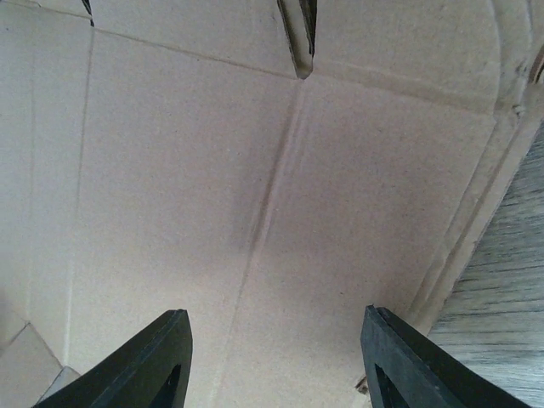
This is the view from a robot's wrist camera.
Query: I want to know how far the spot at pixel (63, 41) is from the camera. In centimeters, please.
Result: 14.6 centimeters.
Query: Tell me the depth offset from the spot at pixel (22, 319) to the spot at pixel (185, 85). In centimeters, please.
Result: -9.4 centimeters.
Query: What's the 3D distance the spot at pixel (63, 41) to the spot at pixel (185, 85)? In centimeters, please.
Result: 7.6 centimeters.
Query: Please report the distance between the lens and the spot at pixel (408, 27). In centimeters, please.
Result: 7.7 centimeters.
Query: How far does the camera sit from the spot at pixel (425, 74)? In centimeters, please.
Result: 8.0 centimeters.
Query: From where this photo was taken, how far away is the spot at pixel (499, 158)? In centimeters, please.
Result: 8.2 centimeters.
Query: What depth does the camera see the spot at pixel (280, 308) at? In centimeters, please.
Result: 11.4 centimeters.
